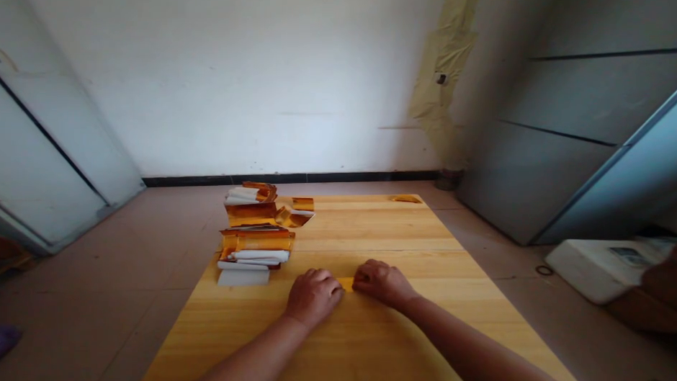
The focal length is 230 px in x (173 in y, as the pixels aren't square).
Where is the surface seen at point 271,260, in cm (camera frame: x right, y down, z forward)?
(-13.8, 19.0, 46.6)

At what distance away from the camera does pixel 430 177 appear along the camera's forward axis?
1.92 m

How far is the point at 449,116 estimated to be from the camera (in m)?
1.55

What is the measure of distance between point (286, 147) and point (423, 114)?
3.302 feet

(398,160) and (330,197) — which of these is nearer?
(330,197)

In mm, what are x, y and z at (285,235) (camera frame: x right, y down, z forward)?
(-129, 143, 544)

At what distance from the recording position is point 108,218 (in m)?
1.42

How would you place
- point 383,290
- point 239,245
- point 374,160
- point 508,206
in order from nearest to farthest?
point 383,290 < point 239,245 < point 508,206 < point 374,160

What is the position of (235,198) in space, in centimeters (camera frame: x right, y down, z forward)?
(-29.5, 3.1, 62.4)

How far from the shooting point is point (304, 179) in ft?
6.34

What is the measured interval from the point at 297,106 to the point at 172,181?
4.342 ft

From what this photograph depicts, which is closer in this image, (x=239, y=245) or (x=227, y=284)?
(x=227, y=284)

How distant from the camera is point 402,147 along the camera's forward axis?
1764mm

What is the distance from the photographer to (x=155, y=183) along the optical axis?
5.818 ft

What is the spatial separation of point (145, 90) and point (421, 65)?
5.742 feet

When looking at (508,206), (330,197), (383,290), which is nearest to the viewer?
(383,290)

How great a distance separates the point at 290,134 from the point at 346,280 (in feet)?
4.74

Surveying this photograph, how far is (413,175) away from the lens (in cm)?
195.2

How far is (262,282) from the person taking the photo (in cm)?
46.7

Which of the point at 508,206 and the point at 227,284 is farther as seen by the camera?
the point at 508,206

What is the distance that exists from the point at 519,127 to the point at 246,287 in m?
1.49

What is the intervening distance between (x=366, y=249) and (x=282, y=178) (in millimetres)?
1410

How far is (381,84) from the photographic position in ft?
4.65
